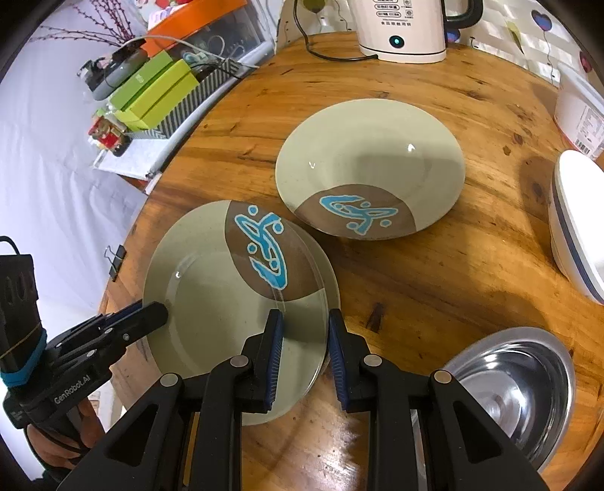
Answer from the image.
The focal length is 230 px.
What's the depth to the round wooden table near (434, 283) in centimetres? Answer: 13.2
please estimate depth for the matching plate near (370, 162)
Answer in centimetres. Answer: 16.7
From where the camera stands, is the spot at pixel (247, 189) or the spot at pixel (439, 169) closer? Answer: spot at pixel (439, 169)
